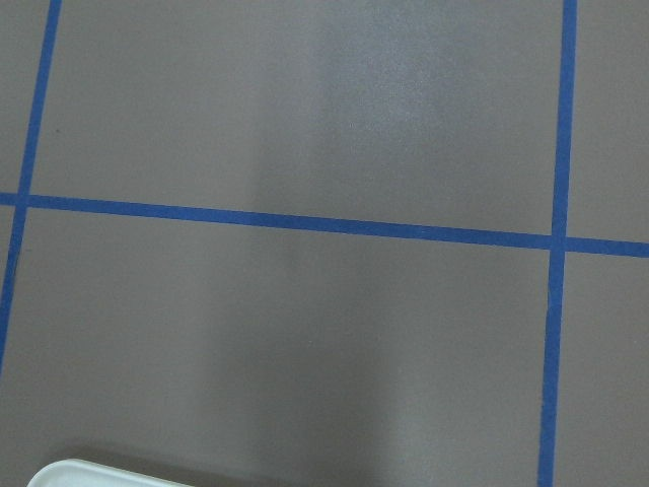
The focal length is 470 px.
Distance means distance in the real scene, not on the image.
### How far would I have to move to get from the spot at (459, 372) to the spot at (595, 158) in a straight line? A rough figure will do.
Measured in 3D, the distance from the spot at (459, 372) to the spot at (595, 158) is 0.18 m.

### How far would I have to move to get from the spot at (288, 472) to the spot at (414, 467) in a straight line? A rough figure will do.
A straight line from the spot at (288, 472) to the spot at (414, 467) would be 0.09 m long.

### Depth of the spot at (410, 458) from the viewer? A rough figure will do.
The scene depth at the spot at (410, 458) is 0.32 m.

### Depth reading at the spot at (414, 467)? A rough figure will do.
The camera's distance to the spot at (414, 467) comes out to 0.32 m.

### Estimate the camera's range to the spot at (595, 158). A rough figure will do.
The distance from the camera to the spot at (595, 158) is 0.33 m.

